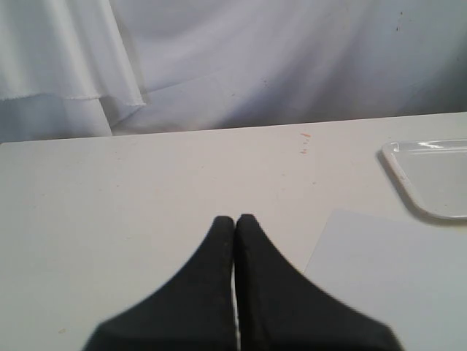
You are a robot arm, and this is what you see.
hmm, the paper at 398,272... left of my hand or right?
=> Right
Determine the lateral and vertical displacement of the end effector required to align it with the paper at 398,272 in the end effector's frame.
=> Right: 16.1 cm / down: 15.7 cm
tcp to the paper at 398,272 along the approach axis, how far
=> 19.3 cm
